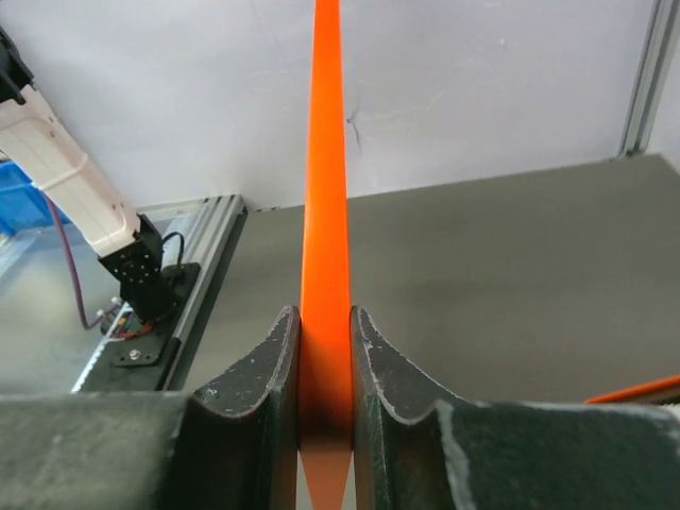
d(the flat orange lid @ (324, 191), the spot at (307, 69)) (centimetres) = 59.2
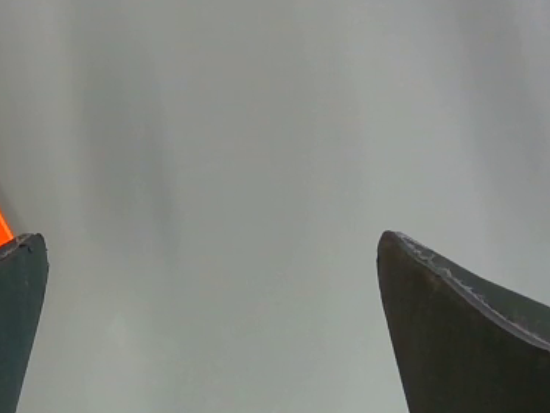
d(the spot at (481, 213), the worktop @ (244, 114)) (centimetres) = 19.2
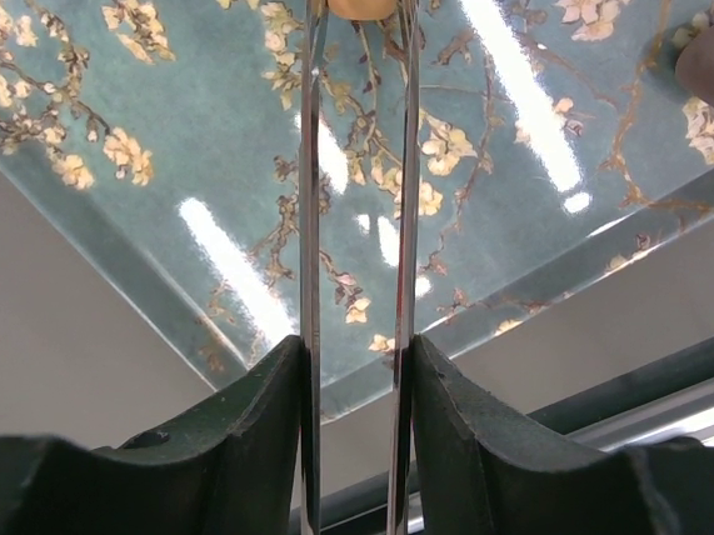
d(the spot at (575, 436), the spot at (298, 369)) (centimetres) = 20.9
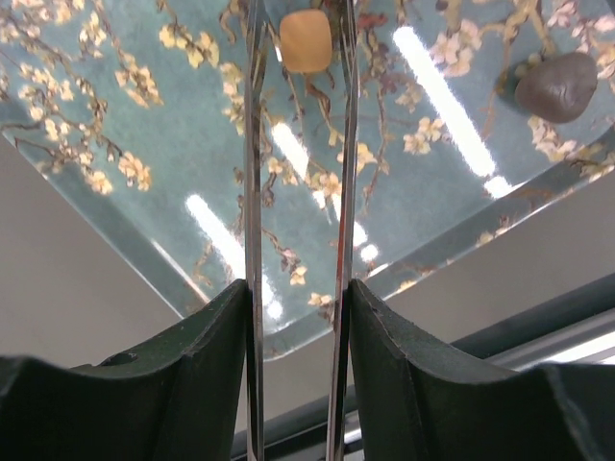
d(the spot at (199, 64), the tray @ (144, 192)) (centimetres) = 8.9
